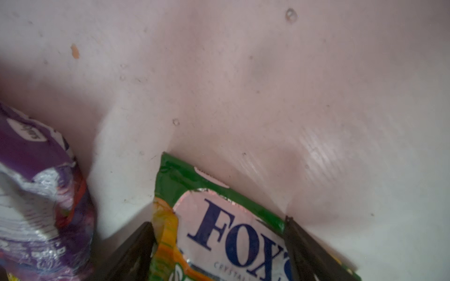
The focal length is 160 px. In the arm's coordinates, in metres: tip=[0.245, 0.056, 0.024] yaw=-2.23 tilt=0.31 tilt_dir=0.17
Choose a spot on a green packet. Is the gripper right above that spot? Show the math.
Green packet: at (218, 234)
Where the gripper would land: (214, 229)
Offset right in the image ≈ 0.005 m
Offset up in the image ≈ 0.010 m, after correcting for the viewing angle (in raw pixels, the point is below the landing spot)
Image right, in the arm's axes = (cos(yaw), sin(yaw)) = (cos(-2.23), sin(-2.23)) = (-0.612, -0.790)
Image up, in the arm's axes = (-sin(yaw), cos(yaw)) = (0.790, -0.612)
Move = offset right × image right + offset up × image up = 0.005 × (-0.612, -0.790) + 0.010 × (0.790, -0.612) = (0.005, -0.010) m
Goal = tip + move = (0.245, 0.056) + (0.005, -0.010) = (0.250, 0.046) m
Length of the move = √(0.005² + (-0.010)²) = 0.011 m
Lined up (within 0.02 m)? 0.011 < 0.02, so yes
